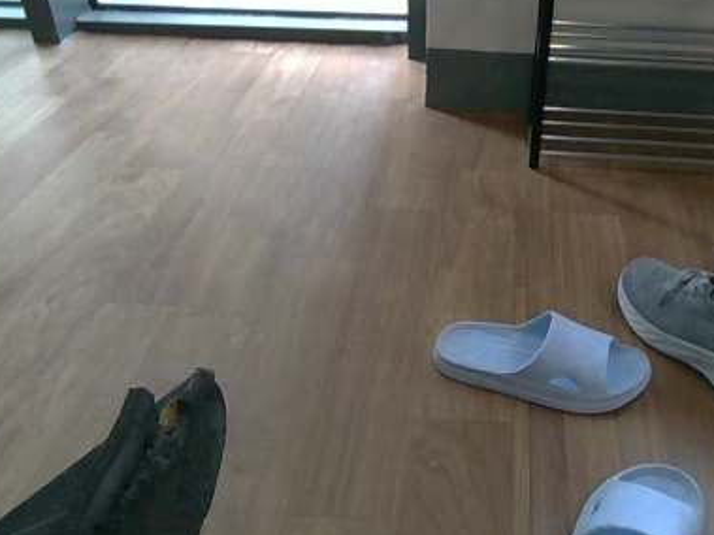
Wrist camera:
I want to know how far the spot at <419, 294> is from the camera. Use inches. Approximately 37.2 inches
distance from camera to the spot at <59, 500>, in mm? Approximately 79 millimeters
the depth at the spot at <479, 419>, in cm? Approximately 77.5 centimeters
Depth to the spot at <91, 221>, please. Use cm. Approximately 115.7 centimeters
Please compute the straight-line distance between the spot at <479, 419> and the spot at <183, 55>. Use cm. Approximately 124.8 centimeters
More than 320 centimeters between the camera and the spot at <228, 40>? No
